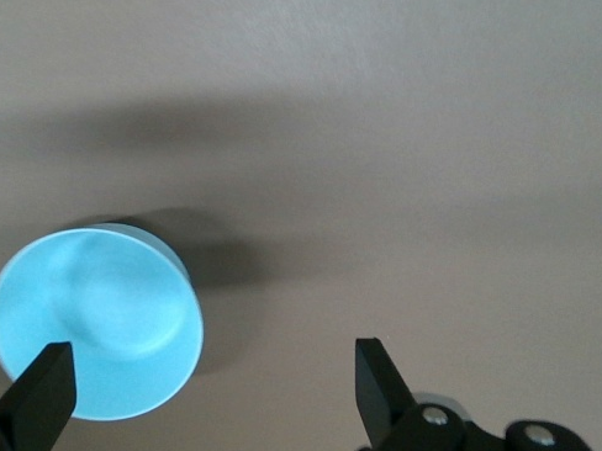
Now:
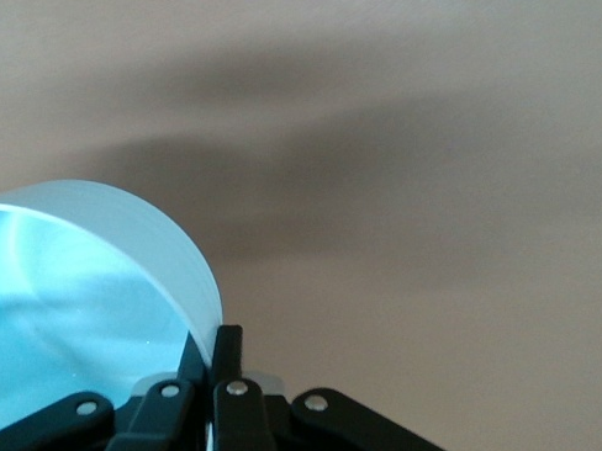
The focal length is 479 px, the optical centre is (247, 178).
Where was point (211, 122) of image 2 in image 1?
[118, 212]
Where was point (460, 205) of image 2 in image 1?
[339, 293]
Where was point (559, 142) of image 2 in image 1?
[417, 242]
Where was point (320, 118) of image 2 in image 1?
[218, 214]
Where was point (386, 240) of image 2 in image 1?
[275, 325]
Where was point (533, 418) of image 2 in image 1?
out of view
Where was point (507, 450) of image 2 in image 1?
out of view
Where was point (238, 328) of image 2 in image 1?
on the gripper
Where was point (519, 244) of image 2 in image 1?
[388, 328]
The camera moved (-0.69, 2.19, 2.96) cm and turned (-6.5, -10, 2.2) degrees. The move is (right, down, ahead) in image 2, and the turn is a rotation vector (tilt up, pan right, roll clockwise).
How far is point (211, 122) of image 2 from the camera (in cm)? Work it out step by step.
Match in image 1: (118, 212)
Lens distortion: small
Without the rotation = (118, 212) rotated by (6.5, 10, -2.2) degrees = (205, 160)
Parallax in y = 160 − 122 = 38 px
Pixels from centre = 160 − 178 = -18 px
Depth = (focal length × move down − pixels from centre × move ahead) ÷ parallax = (479 × 2.19 − (-18) × 2.96) ÷ 38 = (1049.01 − (-53.28)) ÷ 38 = 1102.29 ÷ 38 = 29.0 cm
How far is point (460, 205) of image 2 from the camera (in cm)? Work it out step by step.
Match in image 1: (339, 293)
Lens distortion: small
Without the rotation = (339, 293) rotated by (6.5, 10, -2.2) degrees = (430, 236)
Parallax in y = 236 − 205 = 31 px
Pixels from centre = 236 − 178 = 58 px
Depth = (focal length × move down − pixels from centre × move ahead) ÷ parallax = (479 × 2.19 − 58 × 2.96) ÷ 31 = (1049.01 − 171.68) ÷ 31 = 877.33 ÷ 31 = 28.3 cm
